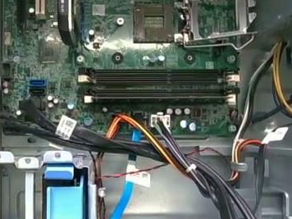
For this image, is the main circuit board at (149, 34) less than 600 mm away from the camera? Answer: Yes.
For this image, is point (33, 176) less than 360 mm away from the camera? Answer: Yes.
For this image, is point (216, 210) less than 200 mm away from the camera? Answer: No.
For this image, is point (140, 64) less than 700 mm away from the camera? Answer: Yes.
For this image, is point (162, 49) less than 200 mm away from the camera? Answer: No.
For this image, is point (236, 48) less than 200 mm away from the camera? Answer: No.
